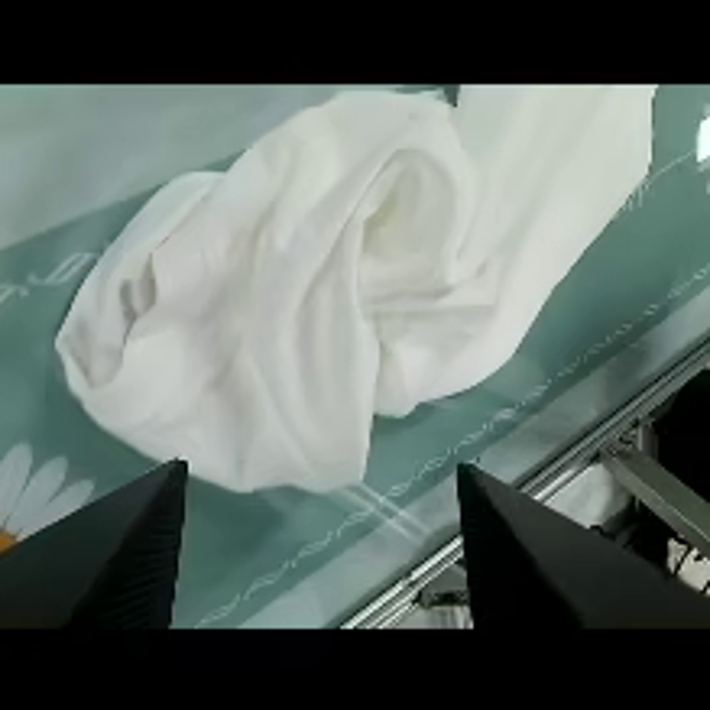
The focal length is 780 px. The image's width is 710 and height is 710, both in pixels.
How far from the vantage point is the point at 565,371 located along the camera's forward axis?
0.582 meters

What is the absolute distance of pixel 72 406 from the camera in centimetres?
34.3

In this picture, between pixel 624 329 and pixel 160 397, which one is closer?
pixel 160 397

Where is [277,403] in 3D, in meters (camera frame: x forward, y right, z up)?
(0.415, -0.042, -0.026)

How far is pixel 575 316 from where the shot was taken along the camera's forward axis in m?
0.567

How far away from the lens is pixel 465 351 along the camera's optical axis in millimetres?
486

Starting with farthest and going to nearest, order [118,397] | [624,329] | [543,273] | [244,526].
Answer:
[624,329] > [543,273] > [244,526] > [118,397]

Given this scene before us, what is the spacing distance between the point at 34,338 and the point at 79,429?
4.8 centimetres

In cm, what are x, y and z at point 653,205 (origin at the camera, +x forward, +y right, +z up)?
(58.7, 22.1, 11.1)

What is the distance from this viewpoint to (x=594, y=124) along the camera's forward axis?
19.98 inches

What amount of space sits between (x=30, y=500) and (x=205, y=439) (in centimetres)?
8.8

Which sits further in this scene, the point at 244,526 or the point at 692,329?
the point at 692,329

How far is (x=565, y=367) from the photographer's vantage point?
0.581m

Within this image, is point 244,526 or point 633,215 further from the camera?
point 633,215

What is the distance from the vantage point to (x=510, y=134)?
463mm

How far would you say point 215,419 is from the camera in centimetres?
39.3

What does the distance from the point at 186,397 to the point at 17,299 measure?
0.310 feet

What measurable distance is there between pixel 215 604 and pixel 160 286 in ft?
0.611

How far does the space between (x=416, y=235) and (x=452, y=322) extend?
0.227 ft

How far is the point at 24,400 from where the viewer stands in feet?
1.077

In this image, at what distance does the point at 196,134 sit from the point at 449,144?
5.97 inches

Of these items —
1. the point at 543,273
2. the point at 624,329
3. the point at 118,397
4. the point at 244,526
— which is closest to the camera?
the point at 118,397

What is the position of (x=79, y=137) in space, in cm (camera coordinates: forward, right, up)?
(31.3, -11.1, 8.8)
